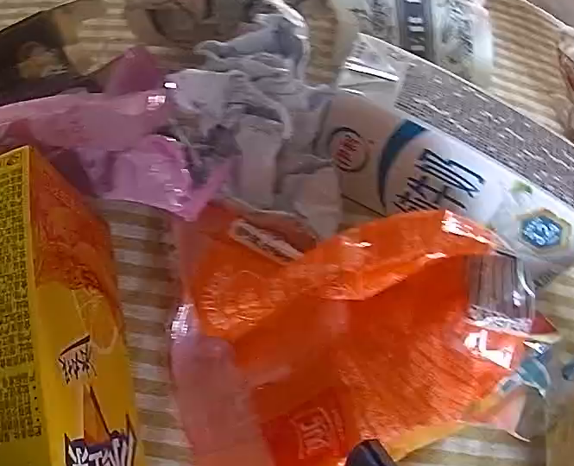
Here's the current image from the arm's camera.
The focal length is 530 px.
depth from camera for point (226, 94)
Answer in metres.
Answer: Around 0.160 metres
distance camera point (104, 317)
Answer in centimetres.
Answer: Around 14.0 centimetres
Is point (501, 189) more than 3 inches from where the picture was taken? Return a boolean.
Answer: True
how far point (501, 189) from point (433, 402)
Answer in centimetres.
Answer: Around 8.2 centimetres
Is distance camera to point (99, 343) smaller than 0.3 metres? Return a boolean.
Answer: True
